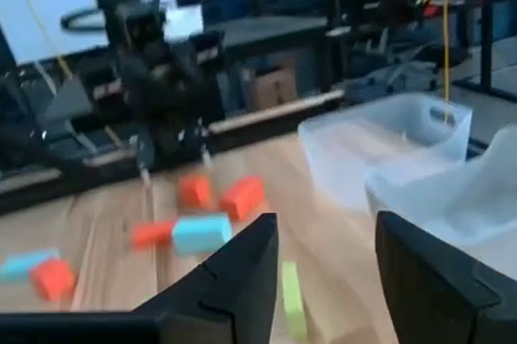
If this camera image were flipped horizontally twice, which side of the red-orange bar block near [194, 183] would the lime green block near [290, 282] be on: left or right?
Answer: right
If the camera photo were rotated 360 degrees, which side of the lime green block near [290, 282] would the red-orange bar block near [194, 183] appear on: left or right?
Answer: left
If the items were numbered upward starting from the bottom of the picture, which of the lime green block near [290, 282] or the red-orange bar block near [194, 183] gets the larger number?
Answer: the red-orange bar block
